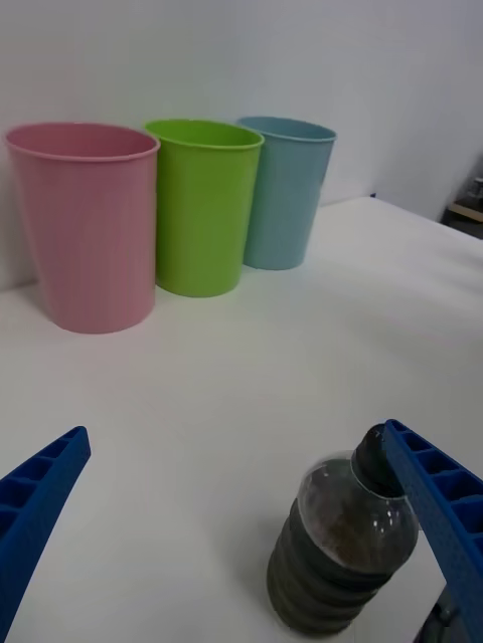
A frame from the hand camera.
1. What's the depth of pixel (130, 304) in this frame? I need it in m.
0.522 m.
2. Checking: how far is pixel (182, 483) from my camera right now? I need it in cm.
36.4 cm.
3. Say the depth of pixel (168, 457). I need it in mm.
384 mm.
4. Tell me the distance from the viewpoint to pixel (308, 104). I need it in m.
0.777 m.
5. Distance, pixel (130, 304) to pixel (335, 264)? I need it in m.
0.420 m.
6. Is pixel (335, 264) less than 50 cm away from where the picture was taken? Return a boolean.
False
